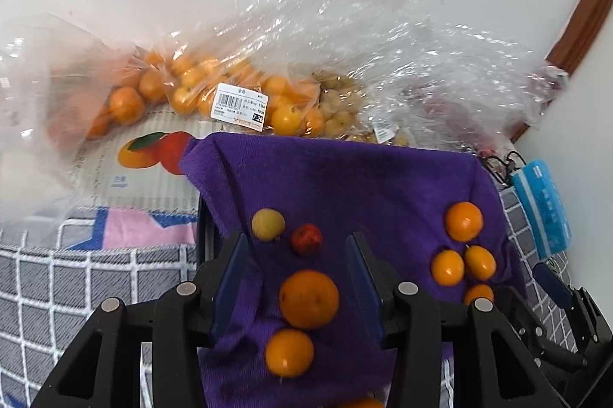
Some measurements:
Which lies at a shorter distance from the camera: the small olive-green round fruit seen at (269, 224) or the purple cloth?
small olive-green round fruit
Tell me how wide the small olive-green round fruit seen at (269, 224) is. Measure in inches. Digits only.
1.0
